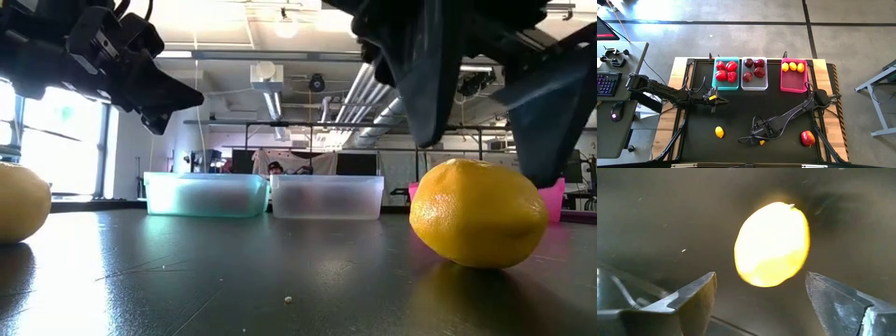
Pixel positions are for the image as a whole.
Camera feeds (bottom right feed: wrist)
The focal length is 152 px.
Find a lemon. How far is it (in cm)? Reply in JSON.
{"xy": [772, 243], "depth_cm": 11.4}
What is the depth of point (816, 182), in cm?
11.6
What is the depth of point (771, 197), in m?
0.129
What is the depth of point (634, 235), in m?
0.188
